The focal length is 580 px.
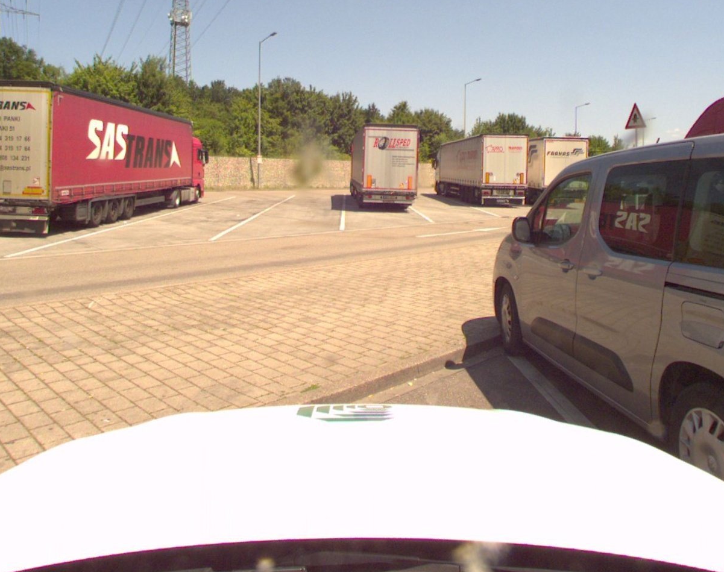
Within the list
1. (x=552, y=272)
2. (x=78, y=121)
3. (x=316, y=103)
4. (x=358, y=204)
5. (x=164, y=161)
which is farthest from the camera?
(x=316, y=103)

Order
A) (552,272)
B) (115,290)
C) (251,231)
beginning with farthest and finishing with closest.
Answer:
(251,231), (115,290), (552,272)

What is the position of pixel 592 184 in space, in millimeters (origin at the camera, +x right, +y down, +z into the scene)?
(1482, -658, 3804)

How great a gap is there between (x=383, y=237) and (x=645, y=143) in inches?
506

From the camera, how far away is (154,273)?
9516 millimetres

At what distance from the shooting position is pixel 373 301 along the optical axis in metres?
7.05

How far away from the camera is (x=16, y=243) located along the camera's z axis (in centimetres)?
1392

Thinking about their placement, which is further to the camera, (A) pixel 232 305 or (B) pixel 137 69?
(B) pixel 137 69

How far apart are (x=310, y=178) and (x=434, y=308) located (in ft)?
153

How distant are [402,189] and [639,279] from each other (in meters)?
23.8

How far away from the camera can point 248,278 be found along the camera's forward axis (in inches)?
328

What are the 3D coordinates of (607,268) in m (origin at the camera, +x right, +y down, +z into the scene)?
(1.40, -0.11, 3.46)

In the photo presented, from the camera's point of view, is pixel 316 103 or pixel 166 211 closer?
pixel 166 211

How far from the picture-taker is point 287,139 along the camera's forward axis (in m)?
54.2

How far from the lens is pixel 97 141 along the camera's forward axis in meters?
17.0

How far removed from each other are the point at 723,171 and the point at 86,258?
38.2 ft

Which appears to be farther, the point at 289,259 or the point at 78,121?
the point at 78,121

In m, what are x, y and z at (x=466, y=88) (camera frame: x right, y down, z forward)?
(12.09, -22.87, 66.44)

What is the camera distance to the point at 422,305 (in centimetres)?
680

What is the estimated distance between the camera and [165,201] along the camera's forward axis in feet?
82.8

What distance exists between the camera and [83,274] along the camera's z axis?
971 centimetres

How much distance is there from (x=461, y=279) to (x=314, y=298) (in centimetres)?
250

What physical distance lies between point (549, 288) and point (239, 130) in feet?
160
